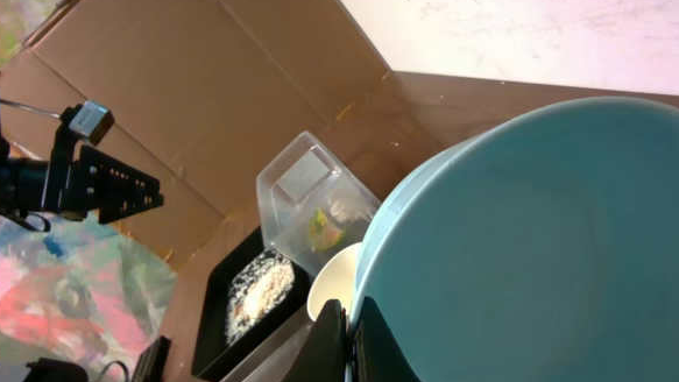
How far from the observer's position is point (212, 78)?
928 millimetres

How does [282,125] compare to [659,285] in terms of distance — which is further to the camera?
[282,125]

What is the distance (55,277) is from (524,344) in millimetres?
1242

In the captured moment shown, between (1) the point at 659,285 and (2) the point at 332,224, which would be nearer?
(1) the point at 659,285

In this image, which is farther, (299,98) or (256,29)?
(299,98)

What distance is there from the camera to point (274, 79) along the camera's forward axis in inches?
37.87

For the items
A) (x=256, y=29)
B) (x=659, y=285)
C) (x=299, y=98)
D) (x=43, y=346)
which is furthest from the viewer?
(x=43, y=346)

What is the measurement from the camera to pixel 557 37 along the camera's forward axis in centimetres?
40.4

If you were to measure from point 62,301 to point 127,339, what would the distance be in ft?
0.69

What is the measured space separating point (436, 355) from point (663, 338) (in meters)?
0.07

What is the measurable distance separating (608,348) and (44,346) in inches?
54.74

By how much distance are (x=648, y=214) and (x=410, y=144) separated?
1.670ft

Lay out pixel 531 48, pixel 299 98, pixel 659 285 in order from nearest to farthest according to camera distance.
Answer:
1. pixel 659 285
2. pixel 531 48
3. pixel 299 98

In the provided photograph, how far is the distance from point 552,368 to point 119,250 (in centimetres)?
114.0

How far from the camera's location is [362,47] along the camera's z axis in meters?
0.98

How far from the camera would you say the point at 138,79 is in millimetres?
891

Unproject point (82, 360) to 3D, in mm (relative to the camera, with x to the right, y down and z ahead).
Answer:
(-762, 502, 1114)

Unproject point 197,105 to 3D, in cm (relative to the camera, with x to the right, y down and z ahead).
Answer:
(-35.3, -21.3, 94.0)

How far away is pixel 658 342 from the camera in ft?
0.41

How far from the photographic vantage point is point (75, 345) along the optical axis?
1096 mm

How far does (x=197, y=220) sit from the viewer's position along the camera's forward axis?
3.400 feet

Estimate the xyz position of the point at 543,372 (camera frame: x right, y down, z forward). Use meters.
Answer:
(0.076, 0.067, 0.138)

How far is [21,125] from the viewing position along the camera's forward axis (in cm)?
86.1
